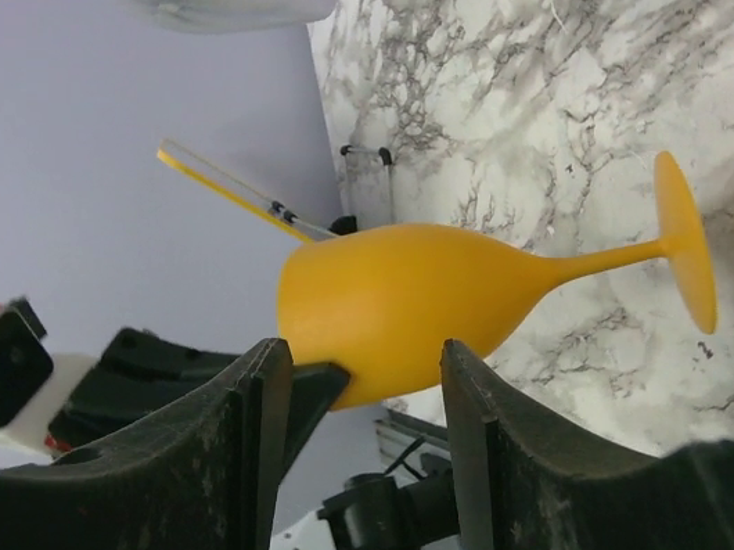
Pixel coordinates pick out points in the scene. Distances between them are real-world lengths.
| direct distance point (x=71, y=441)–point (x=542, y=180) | 12.5 inches. |
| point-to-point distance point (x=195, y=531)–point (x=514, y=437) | 1.9 inches. |
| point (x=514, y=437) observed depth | 3.1 inches. |
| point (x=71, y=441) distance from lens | 9.3 inches. |
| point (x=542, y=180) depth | 14.7 inches. |
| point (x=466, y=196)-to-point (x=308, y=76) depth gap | 17.1 inches. |
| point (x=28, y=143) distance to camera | 30.6 inches. |
